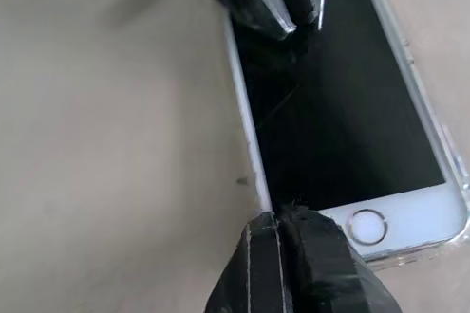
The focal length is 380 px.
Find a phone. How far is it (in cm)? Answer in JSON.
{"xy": [296, 86], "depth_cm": 11.6}
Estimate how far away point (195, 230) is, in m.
0.114
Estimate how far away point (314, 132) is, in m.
0.108
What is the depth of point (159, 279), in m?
0.112
